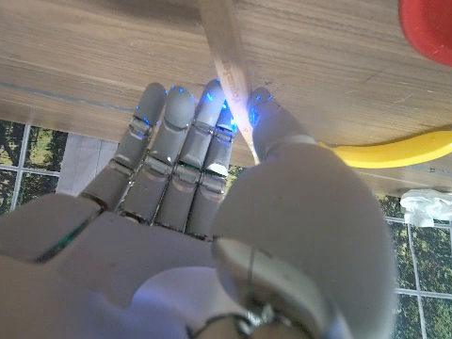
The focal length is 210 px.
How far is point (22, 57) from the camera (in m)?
0.286
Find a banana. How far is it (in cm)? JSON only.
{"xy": [412, 151], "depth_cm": 29.6}
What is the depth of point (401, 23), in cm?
9.9
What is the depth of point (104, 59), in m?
0.259
